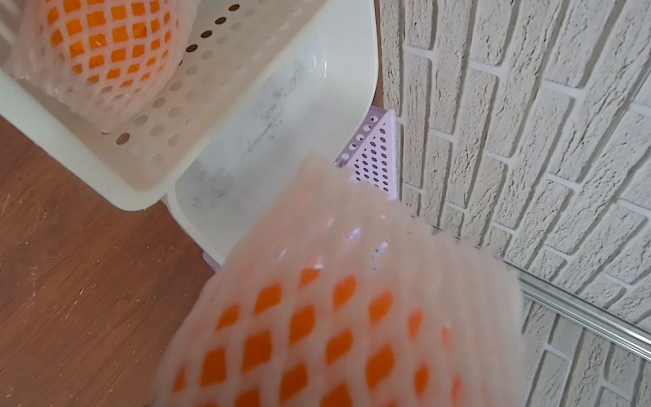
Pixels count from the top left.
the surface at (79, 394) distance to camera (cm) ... 32
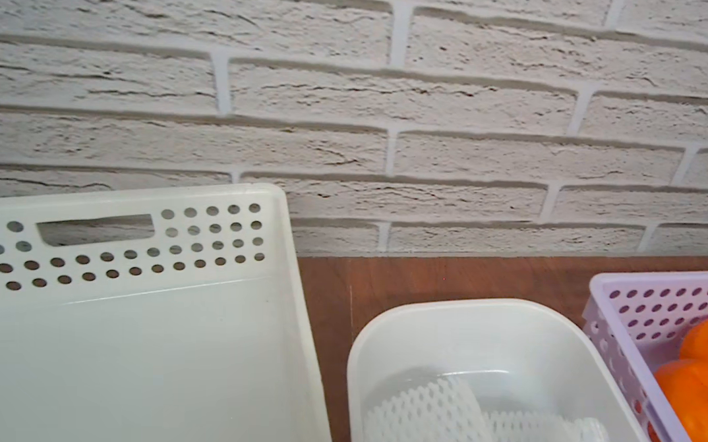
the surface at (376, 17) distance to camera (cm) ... 33
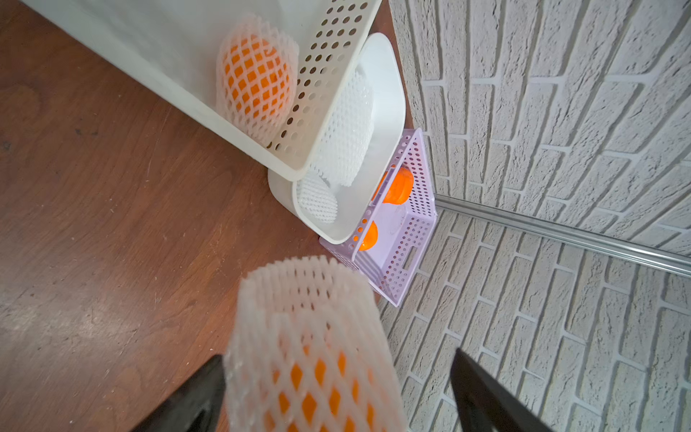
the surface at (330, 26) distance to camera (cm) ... 26
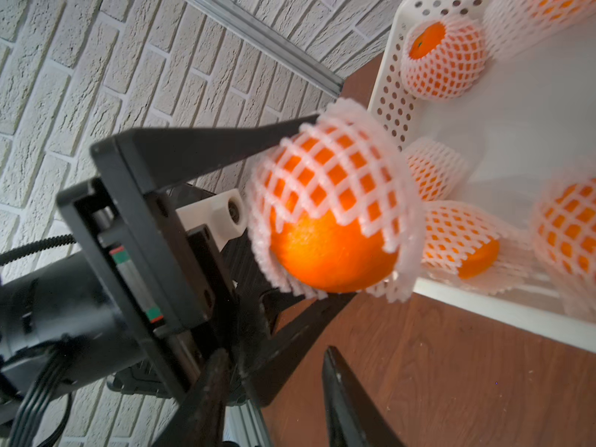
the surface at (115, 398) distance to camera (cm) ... 52
